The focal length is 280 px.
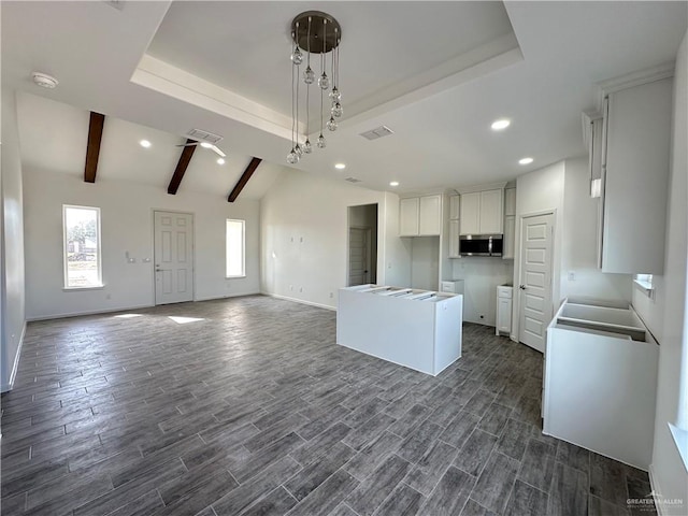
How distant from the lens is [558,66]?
1.92 m

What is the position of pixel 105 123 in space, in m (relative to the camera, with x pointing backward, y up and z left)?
(-5.19, 2.51, 4.42)

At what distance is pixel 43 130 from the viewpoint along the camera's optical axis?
493cm

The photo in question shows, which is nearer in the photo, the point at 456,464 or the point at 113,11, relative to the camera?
the point at 113,11

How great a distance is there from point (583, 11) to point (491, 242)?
4.27 metres

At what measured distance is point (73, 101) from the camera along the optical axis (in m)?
2.59

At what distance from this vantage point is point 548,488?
1.83 meters

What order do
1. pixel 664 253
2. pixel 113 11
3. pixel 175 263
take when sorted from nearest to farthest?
1. pixel 113 11
2. pixel 664 253
3. pixel 175 263

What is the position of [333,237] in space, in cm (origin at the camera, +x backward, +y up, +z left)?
(-709, 53, 26)

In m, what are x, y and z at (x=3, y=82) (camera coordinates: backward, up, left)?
(-2.30, 1.45, 2.80)

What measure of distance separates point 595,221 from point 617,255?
225cm

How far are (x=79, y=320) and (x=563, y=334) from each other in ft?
26.4

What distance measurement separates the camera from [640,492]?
5.96 ft

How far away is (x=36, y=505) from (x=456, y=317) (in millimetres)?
4087

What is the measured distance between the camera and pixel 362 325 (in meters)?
4.20

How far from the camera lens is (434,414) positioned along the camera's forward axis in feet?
8.61

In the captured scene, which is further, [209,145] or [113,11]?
[209,145]

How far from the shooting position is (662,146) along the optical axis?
6.43ft

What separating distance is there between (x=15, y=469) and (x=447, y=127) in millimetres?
4442

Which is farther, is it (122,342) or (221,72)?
(122,342)

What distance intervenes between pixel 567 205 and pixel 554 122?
5.73 feet

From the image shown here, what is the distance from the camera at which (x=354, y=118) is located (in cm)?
292

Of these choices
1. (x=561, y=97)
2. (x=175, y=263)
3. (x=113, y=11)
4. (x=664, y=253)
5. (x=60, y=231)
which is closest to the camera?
(x=113, y=11)
